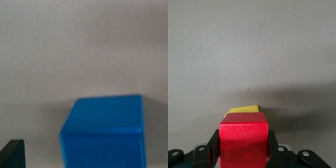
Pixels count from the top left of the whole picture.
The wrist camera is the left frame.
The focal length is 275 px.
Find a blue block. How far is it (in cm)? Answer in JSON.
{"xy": [105, 148], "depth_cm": 16.0}
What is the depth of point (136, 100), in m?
0.19
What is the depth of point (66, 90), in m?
0.20
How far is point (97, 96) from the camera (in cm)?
20.2
